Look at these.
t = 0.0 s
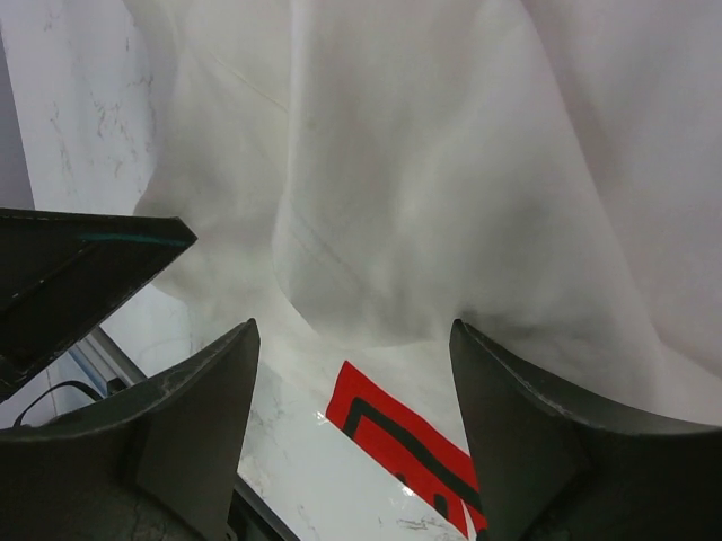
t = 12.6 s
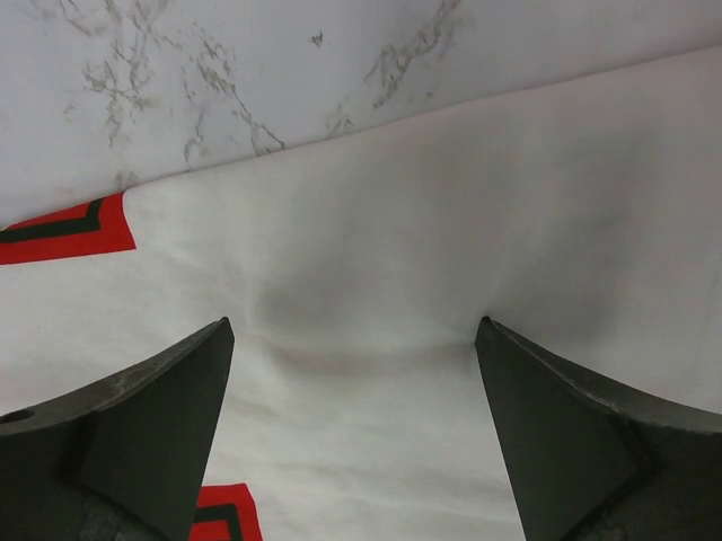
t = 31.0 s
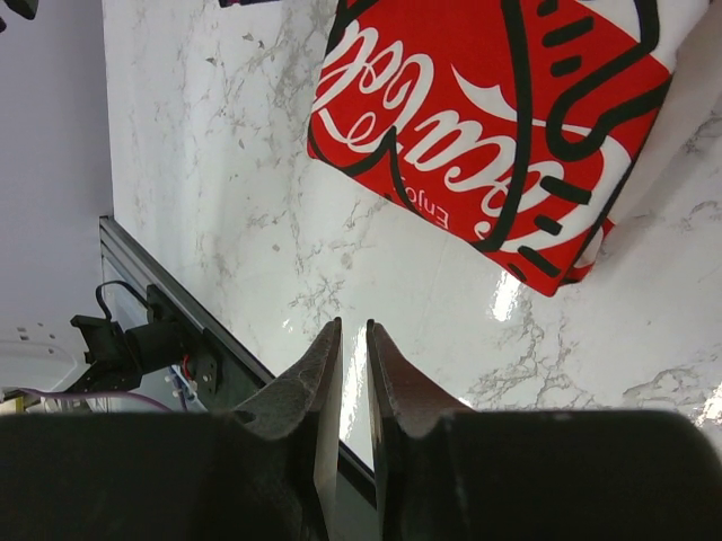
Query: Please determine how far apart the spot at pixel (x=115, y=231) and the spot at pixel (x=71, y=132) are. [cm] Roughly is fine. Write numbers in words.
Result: sixteen centimetres
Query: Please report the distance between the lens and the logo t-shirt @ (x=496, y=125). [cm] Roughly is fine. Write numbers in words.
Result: twenty centimetres
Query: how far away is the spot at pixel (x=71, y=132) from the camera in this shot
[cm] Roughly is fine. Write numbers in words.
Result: sixty-seven centimetres
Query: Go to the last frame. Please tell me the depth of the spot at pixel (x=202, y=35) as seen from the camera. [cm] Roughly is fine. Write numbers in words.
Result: forty-two centimetres
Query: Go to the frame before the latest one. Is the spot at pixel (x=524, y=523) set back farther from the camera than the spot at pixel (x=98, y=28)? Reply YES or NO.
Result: NO
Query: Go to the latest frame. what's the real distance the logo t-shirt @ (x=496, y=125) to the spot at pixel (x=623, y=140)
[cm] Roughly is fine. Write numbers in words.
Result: five centimetres
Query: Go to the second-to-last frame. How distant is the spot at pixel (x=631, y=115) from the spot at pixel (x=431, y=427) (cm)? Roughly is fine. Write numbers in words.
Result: twelve centimetres
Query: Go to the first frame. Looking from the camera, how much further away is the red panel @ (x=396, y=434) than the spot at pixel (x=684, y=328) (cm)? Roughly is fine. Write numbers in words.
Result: seven centimetres
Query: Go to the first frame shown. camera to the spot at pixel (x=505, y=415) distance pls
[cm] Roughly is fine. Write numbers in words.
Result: ten centimetres
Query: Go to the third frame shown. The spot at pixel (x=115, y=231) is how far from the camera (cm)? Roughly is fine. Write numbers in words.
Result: seventy-two centimetres
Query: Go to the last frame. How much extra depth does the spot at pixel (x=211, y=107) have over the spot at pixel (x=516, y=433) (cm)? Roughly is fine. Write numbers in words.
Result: forty-one centimetres
